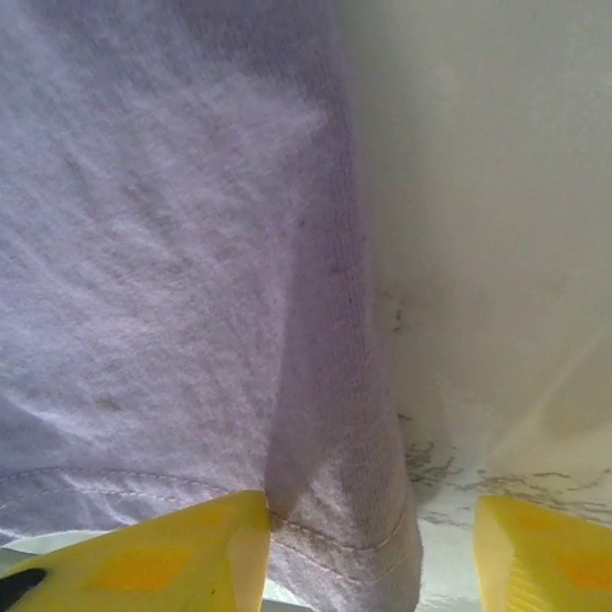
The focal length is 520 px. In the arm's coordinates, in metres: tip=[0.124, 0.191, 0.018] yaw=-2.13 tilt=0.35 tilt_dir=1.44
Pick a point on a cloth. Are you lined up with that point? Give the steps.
Cloth: pixel (166, 348)
Spot straight below the gripper: (372, 518)
Gap right in the picture ≈ -0.040 m
Gap up in the picture ≈ 0.027 m
Picture right, in the arm's axes = (cos(yaw), sin(yaw)) = (cos(-2.13), sin(-2.13)) = (-0.531, -0.848)
Picture up, in the arm's axes = (-sin(yaw), cos(yaw)) = (0.848, -0.531)
Move = gap right * picture right + gap up * picture up = -0.040 * (-0.531, -0.848) + 0.027 * (0.848, -0.531) = (0.044, 0.020) m
New position = tip + move = (0.124, 0.191) + (0.044, 0.020) = (0.168, 0.211) m
Distance to move = sqrt(0.044^2 + 0.020^2) = 0.048 m
Lined up (within 0.02 m)? 0.048 >= 0.02, so no
